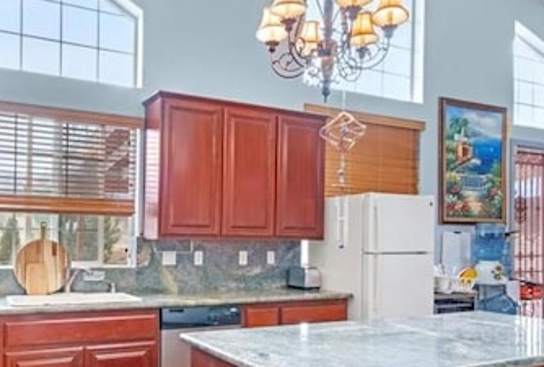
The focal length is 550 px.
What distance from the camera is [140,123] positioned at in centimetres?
420

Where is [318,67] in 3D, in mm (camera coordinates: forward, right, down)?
(3044, 230, -601)

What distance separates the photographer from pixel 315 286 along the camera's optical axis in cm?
463

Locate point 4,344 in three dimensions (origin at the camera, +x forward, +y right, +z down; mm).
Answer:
(2989, -1554, 933)

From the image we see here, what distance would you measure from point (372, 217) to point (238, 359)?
269 cm

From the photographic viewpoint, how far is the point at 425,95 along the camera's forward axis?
5928 millimetres

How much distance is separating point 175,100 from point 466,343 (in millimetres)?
2593

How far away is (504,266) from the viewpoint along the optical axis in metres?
6.15

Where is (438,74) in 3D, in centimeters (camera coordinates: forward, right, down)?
(605, 167, -109)

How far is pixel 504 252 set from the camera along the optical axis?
6.24 m

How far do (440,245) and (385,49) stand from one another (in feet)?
10.6

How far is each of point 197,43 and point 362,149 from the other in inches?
73.7

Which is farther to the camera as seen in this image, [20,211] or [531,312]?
[531,312]

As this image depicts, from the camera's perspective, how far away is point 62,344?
319 centimetres

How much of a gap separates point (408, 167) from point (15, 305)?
3.98 m

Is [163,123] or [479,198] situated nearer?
[163,123]

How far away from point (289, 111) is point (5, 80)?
215 centimetres

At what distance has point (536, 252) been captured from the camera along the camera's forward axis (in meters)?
7.12

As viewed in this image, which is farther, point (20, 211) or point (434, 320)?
point (20, 211)

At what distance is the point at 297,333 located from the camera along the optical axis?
2403 mm

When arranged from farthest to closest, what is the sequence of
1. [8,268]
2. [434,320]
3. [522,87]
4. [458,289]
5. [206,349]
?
1. [522,87]
2. [458,289]
3. [8,268]
4. [434,320]
5. [206,349]

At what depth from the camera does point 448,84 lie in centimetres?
611

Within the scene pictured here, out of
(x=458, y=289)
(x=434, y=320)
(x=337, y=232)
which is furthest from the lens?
(x=458, y=289)
